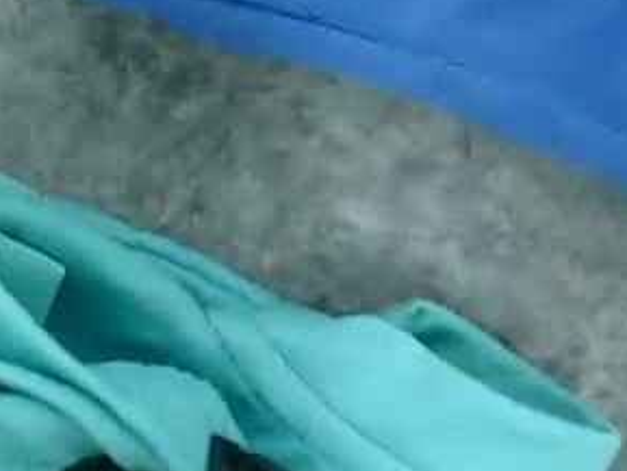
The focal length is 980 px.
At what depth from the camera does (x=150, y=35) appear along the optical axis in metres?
0.203

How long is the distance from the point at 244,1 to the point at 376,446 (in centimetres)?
8.0

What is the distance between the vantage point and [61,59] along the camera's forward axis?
202 mm

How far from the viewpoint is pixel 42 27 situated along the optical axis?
0.665 ft

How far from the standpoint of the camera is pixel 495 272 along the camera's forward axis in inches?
7.89

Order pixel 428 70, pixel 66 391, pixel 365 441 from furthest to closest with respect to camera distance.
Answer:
1. pixel 428 70
2. pixel 365 441
3. pixel 66 391

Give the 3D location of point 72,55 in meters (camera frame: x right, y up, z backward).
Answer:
(-0.050, 0.037, -0.202)

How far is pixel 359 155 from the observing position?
0.661 feet

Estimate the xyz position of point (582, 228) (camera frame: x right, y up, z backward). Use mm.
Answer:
(53, 1, -201)

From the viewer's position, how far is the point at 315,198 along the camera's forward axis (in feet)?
0.659

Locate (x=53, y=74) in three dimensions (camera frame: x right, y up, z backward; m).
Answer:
(-0.054, 0.033, -0.202)

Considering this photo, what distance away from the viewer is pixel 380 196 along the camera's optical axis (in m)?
0.201

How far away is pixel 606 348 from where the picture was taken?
0.656 ft

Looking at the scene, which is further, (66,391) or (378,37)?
(378,37)

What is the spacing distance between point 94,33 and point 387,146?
0.212 feet

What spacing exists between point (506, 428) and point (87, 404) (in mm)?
68

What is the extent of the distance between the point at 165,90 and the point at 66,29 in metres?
0.024

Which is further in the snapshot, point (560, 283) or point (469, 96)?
point (560, 283)

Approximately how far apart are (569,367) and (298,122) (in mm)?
73

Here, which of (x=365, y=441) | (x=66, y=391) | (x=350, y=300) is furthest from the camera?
(x=350, y=300)

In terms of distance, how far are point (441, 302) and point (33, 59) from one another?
98mm

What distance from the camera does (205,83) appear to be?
0.202 m

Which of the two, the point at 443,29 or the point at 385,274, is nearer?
the point at 443,29
